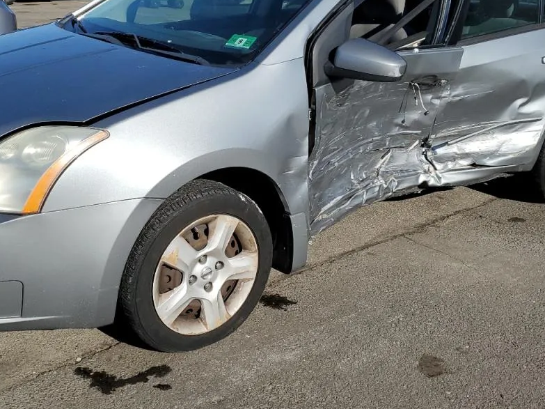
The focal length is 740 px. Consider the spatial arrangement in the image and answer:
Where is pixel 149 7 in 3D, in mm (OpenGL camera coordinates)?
(-652, 1048, -3896)

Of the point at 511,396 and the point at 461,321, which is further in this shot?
the point at 461,321

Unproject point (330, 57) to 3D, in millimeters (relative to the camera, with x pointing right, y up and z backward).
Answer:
(261, 657, -3285)

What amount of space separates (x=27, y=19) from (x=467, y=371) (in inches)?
499

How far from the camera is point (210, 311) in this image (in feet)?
10.0

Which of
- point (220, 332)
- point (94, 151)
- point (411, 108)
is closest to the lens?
point (94, 151)

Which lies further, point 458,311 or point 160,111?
point 458,311

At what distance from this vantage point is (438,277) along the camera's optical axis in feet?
12.6

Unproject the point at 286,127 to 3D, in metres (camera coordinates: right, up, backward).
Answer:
(0.06, 0.33, -3.11)

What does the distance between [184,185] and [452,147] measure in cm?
192

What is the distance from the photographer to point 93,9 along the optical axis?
413 cm

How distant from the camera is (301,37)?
3.21 metres

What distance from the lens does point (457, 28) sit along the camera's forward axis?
13.0 ft

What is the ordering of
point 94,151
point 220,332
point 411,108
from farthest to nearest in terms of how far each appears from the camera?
1. point 411,108
2. point 220,332
3. point 94,151

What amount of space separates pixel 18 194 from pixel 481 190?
11.8 feet

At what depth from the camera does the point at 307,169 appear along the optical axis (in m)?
3.28

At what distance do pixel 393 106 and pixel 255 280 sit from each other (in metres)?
1.24

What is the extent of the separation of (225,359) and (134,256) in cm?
62

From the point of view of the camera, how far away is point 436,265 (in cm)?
400

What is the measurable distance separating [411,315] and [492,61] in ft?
5.15

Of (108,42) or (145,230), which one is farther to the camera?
(108,42)

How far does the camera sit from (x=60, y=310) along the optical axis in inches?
105

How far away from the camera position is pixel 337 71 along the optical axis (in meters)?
3.27
